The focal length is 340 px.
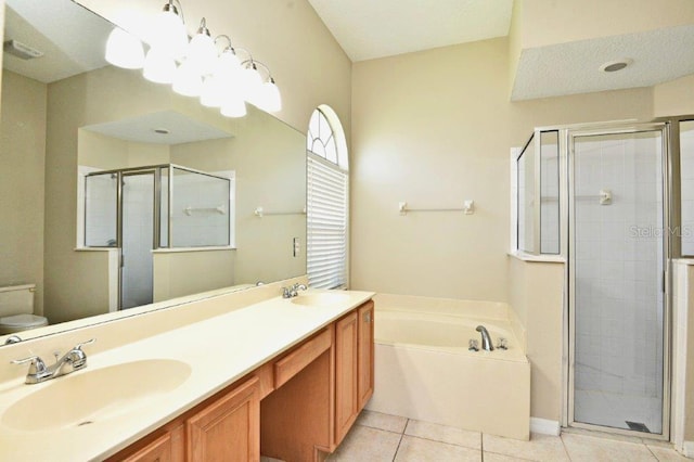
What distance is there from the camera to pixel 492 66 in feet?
9.75

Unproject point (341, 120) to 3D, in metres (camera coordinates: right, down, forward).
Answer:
(-0.06, -1.03, 3.19)

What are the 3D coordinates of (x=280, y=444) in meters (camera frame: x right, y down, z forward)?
(-0.35, 1.10, 1.76)

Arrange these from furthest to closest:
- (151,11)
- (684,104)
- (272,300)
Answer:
(684,104) > (272,300) > (151,11)

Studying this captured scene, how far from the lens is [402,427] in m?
2.15

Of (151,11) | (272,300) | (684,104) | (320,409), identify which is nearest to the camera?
(151,11)

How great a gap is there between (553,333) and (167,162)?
7.64 feet

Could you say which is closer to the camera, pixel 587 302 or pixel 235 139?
pixel 235 139

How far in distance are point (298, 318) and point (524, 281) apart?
1502 millimetres

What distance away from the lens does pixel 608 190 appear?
2.32 m

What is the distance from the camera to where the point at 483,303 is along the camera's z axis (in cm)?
299

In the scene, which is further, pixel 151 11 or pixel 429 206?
pixel 429 206

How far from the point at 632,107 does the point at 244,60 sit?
288cm

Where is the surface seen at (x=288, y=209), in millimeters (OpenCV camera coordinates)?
(-405, -148, 2369)

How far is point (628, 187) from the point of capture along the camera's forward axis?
2287mm

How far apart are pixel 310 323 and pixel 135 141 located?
3.25 feet

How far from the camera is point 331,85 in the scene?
2967 millimetres

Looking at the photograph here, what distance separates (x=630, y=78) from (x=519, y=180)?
988 millimetres

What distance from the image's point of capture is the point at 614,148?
229 centimetres

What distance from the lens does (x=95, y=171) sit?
1.12 metres

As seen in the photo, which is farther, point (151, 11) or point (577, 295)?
point (577, 295)

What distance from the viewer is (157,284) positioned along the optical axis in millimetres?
1345

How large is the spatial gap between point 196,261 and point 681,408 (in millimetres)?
2764
